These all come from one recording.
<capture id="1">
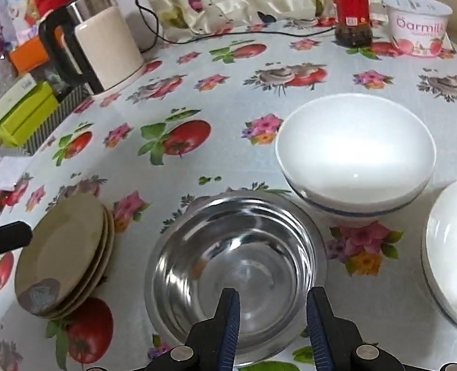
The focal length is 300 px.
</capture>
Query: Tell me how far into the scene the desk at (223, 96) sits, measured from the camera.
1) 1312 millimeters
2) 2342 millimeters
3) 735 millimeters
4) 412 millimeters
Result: 4) 412 millimeters
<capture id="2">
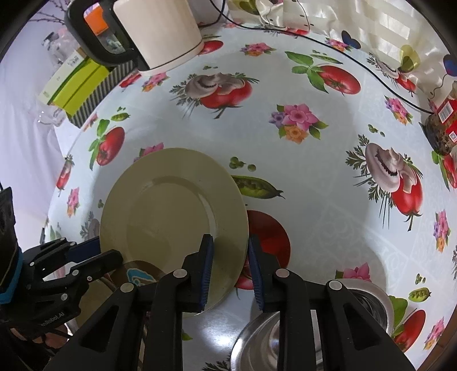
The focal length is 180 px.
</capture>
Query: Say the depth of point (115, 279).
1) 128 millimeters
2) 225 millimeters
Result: 1) 128 millimeters
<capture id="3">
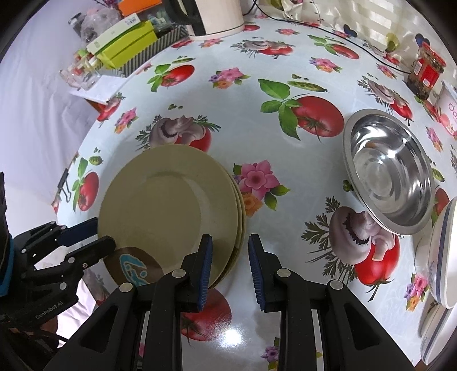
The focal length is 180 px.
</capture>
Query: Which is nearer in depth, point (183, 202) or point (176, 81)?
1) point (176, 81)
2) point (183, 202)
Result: 2) point (183, 202)
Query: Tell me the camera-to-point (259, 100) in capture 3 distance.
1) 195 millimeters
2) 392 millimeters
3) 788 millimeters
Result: 1) 195 millimeters
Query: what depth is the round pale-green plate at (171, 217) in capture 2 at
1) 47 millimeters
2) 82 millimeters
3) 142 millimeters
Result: 3) 142 millimeters
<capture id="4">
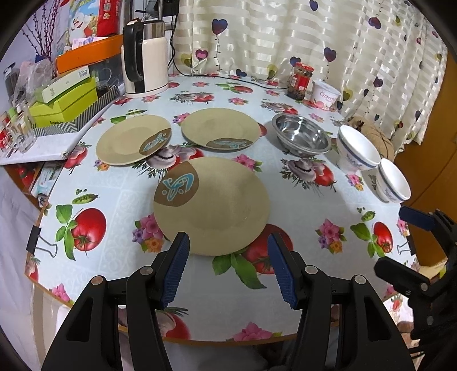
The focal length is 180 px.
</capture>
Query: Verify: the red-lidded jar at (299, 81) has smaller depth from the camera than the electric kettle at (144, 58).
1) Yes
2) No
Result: 2) No
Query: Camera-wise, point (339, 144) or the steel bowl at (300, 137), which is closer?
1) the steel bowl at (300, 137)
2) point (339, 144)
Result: 2) point (339, 144)
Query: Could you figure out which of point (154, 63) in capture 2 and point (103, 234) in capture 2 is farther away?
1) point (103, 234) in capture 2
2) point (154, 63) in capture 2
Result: 2) point (154, 63) in capture 2
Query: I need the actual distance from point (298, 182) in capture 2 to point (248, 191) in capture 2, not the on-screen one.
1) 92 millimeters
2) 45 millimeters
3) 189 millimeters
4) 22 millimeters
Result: 2) 45 millimeters
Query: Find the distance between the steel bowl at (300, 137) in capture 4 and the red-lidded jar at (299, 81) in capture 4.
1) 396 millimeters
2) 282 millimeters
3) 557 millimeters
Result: 2) 282 millimeters
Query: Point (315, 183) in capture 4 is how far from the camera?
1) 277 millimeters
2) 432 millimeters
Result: 1) 277 millimeters
